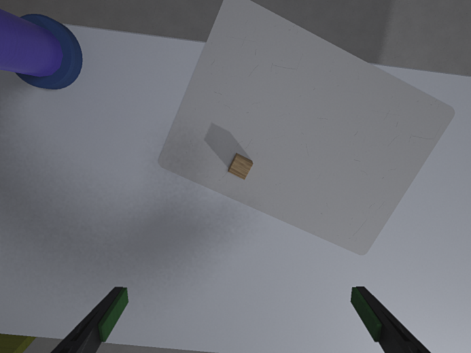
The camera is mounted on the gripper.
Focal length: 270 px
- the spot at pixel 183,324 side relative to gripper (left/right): left
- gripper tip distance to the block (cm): 27
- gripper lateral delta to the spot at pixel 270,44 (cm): 4 to the right
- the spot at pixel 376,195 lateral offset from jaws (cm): 21 to the right
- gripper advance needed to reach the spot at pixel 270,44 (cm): 30
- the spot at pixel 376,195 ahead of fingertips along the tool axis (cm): 30
